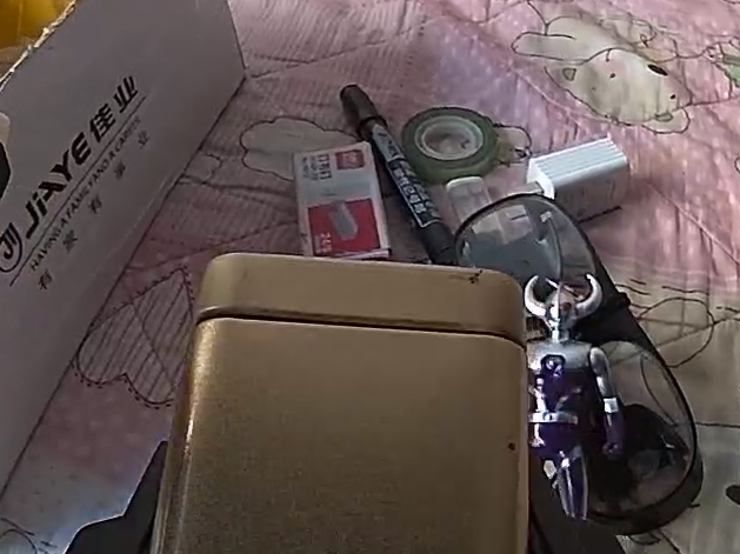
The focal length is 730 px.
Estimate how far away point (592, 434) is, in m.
0.220
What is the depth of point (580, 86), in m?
0.375
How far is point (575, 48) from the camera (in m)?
0.395
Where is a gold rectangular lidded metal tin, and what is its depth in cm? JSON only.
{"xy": [345, 464], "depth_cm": 8.4}
